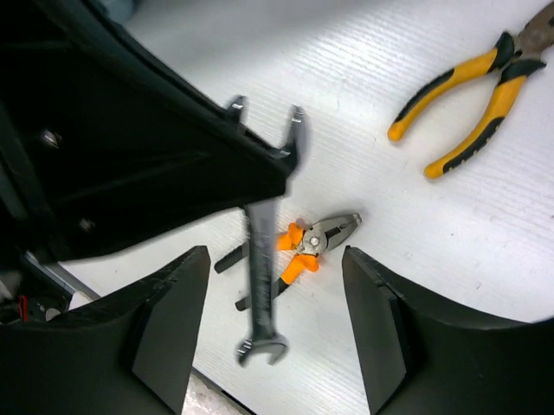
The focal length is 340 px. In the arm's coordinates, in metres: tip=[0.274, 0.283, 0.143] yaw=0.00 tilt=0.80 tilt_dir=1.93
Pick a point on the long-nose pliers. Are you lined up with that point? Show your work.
Long-nose pliers: pixel (312, 241)
Where the gripper would land if it went straight down: (335, 211)
Offset right in the image ≈ -0.015 m
Offset up in the image ≈ -0.023 m
Image right, in the arm's axes = (cos(yaw), sin(yaw)) = (cos(0.00), sin(0.00)) = (1.000, 0.000)
Image up, in the arm's axes = (-sin(yaw), cos(yaw)) = (0.000, 1.000)
Move = offset right × image right + offset up × image up = -0.015 × (1.000, 0.000) + (-0.023) × (0.000, 1.000) = (-0.015, -0.023) m
Target = tip + move = (0.274, 0.283) + (-0.015, -0.023) = (0.259, 0.260) m
Length of the move = √((-0.015)² + (-0.023)²) = 0.027 m
Lined up (within 0.02 m)? 0.027 ≥ 0.02, so no
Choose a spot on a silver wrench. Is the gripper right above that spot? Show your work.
Silver wrench: pixel (262, 225)
Where the gripper would land if it went straight down: (335, 211)
Offset right in the image ≈ -0.006 m
Offset up in the image ≈ 0.012 m, after correcting for the viewing angle (in raw pixels, the point is below the landing spot)
Image right, in the arm's axes = (cos(yaw), sin(yaw)) = (cos(0.00), sin(0.00)) = (1.000, 0.000)
Image up, in the arm's axes = (-sin(yaw), cos(yaw)) = (0.000, 1.000)
Move = offset right × image right + offset up × image up = -0.006 × (1.000, 0.000) + 0.012 × (0.000, 1.000) = (-0.006, 0.012) m
Target = tip + move = (0.274, 0.283) + (-0.006, 0.012) = (0.268, 0.295) m
Length of the move = √((-0.006)² + 0.012²) = 0.013 m
Lined up (within 0.02 m)? 0.013 < 0.02, so yes
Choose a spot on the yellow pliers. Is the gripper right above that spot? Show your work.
Yellow pliers: pixel (516, 54)
Where the gripper would land if it went straight down: (335, 211)
Offset right in the image ≈ 0.117 m
Offset up in the image ≈ 0.107 m
Image right, in the arm's axes = (cos(yaw), sin(yaw)) = (cos(0.00), sin(0.00)) = (1.000, 0.000)
Image up, in the arm's axes = (-sin(yaw), cos(yaw)) = (0.000, 1.000)
Move = offset right × image right + offset up × image up = 0.117 × (1.000, 0.000) + 0.107 × (0.000, 1.000) = (0.117, 0.107) m
Target = tip + move = (0.274, 0.283) + (0.117, 0.107) = (0.391, 0.390) m
Length of the move = √(0.117² + 0.107²) = 0.159 m
Lined up (within 0.02 m)? 0.159 ≥ 0.02, so no
